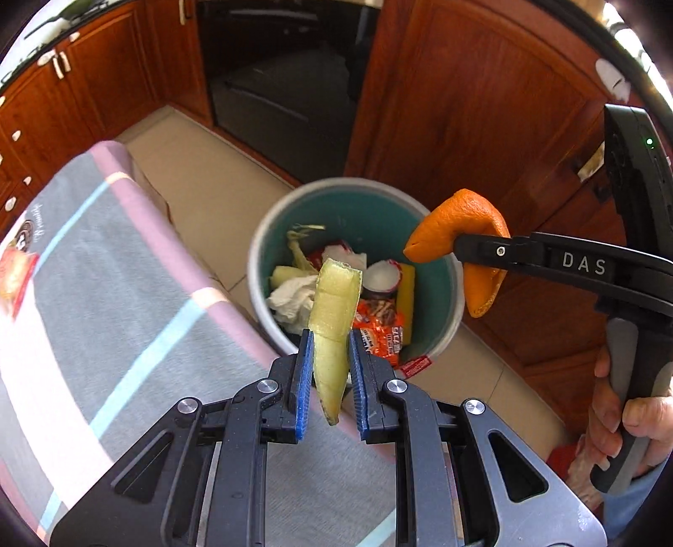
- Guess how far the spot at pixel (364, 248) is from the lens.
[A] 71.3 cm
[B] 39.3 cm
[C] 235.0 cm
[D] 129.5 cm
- B
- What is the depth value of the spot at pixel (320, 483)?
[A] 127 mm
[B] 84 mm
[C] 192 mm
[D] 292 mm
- A
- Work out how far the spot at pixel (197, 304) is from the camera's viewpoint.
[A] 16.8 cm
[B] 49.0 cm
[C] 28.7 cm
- A
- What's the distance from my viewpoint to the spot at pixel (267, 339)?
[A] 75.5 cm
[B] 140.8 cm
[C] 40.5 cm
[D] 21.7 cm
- D
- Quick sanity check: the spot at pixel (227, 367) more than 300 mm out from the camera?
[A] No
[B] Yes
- A
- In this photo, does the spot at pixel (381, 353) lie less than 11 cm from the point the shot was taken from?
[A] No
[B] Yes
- A
